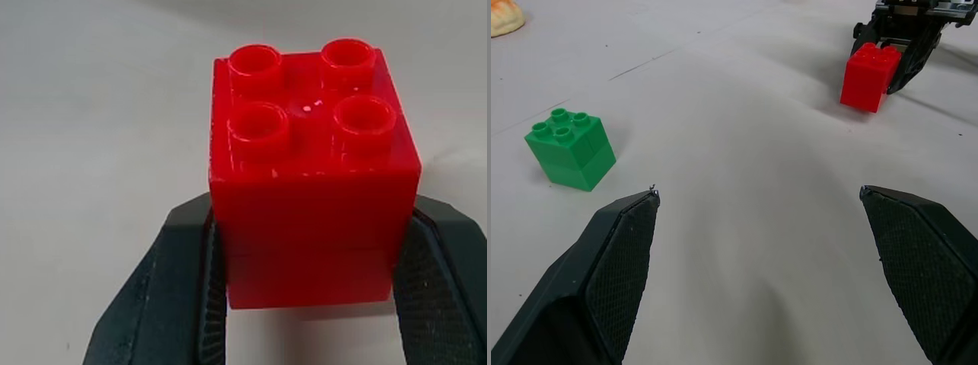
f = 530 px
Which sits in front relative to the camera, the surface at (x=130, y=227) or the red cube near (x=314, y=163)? The red cube near (x=314, y=163)
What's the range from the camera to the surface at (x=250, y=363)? 0.103 m
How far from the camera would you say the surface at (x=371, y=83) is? 0.088 m
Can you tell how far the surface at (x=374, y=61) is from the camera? 0.086 m
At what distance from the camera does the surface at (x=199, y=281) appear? 0.069 m
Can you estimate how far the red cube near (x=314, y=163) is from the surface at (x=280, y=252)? 0.018 m
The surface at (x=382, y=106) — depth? 0.079 m
